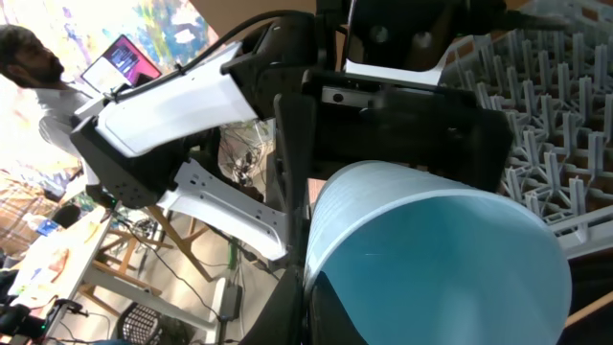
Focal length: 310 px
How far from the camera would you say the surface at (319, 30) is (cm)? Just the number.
23.0

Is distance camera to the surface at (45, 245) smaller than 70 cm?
No.

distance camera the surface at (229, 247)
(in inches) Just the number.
88.0

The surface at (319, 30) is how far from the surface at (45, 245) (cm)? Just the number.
190.7

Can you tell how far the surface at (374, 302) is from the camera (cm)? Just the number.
14.6

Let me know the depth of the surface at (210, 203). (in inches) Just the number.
16.6

